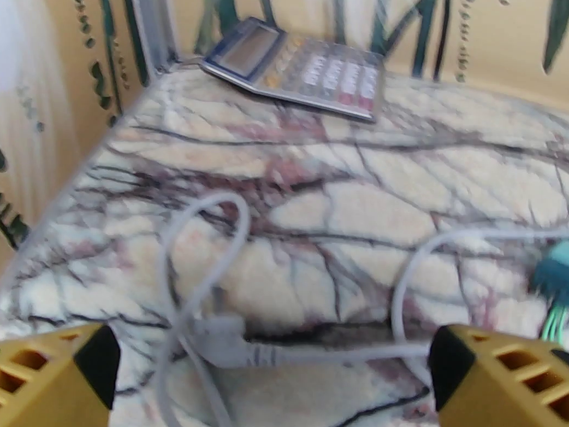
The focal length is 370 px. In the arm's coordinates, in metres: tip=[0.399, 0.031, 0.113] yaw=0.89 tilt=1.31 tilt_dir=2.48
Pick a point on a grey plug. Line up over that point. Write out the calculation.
Grey plug: pixel (225, 330)
Where the gripper would land: (273, 405)
Error right in the image ≈ -0.023 m
Error up in the image ≈ 0.036 m
Image right, in the arm's axes = (cos(yaw), sin(yaw)) = (cos(0.89), sin(0.89)) = (0.629, 0.777)
Image up, in the arm's axes = (-sin(yaw), cos(yaw)) = (-0.777, 0.629)
Move = error right × image right + error up × image up = -0.023 × (0.629, 0.777) + 0.036 × (-0.777, 0.629) = (-0.042, 0.005) m
Target = tip + move = (0.399, 0.031) + (-0.042, 0.005) = (0.357, 0.036) m
Length of the move = √((-0.042)² + 0.005²) = 0.042 m
Already lined up (within 0.02 m)? 0.042 ≥ 0.02, so no
